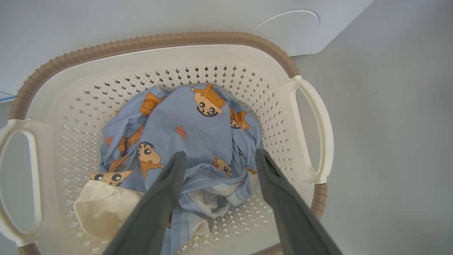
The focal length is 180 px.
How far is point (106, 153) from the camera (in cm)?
21.4
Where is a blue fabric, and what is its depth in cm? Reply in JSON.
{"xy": [199, 123], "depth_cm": 24.9}
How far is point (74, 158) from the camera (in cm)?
19.8
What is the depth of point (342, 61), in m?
0.352
